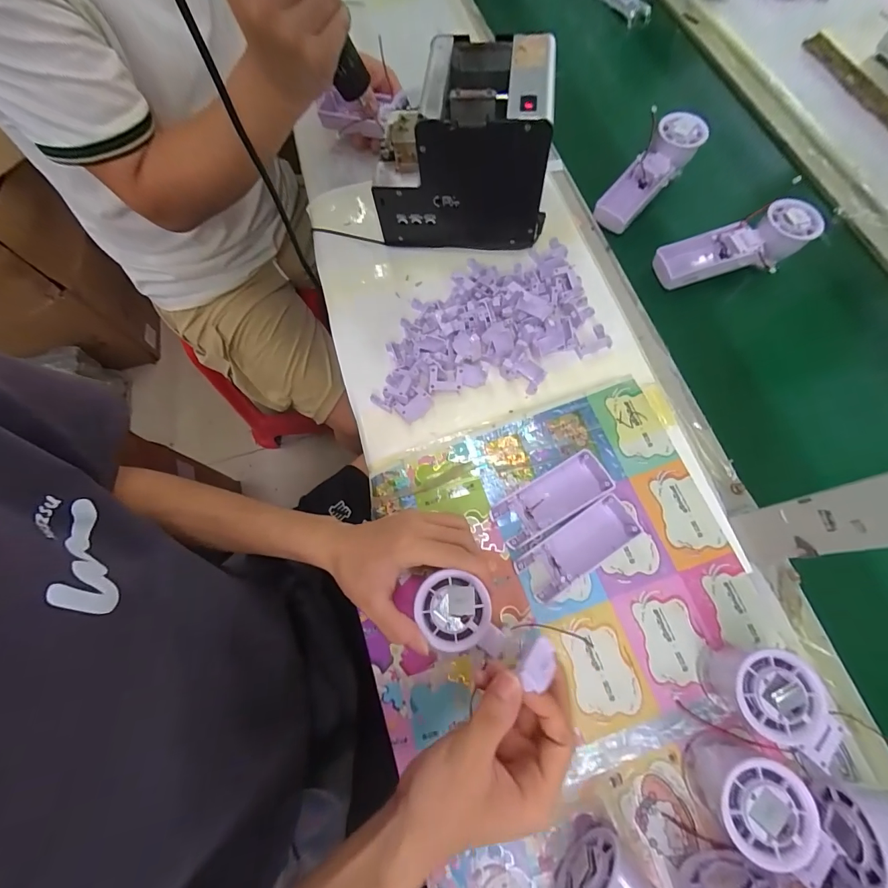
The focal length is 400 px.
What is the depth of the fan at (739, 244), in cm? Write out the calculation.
Edges: (659, 282), (822, 216)
Physical size ≈ 20.6 cm
Size in pixels = √((822 − 659)² + (282 − 216)²) = 176 px
Distance = focal length × physical size / size in pixels = 400 × 20.6 / 176 = 46.8 cm
